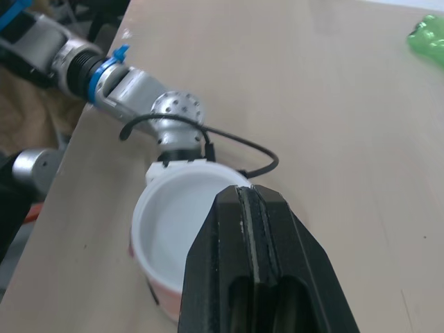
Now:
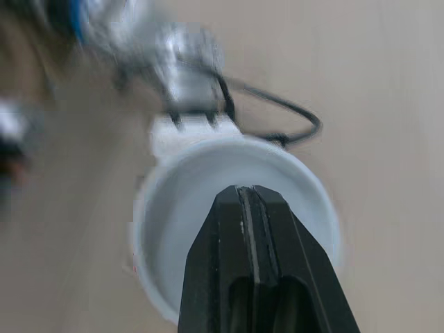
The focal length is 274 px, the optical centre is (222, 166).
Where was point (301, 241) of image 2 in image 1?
on the gripper
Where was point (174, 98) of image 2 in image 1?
[166, 149]
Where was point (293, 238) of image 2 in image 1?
on the gripper
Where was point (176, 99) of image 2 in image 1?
[168, 150]
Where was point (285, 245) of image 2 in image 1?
on the gripper
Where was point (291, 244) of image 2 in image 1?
on the gripper
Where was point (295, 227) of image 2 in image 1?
on the gripper
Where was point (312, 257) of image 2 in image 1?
on the gripper
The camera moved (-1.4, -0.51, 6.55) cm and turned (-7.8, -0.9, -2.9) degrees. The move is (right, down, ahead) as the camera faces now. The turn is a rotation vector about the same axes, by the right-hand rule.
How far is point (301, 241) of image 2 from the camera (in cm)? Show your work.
Match in image 1: it moves with the camera, so can't triangulate
Depth ≈ 6.6 cm
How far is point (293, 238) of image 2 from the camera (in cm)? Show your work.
Match in image 1: it moves with the camera, so can't triangulate
Depth ≈ 6.4 cm
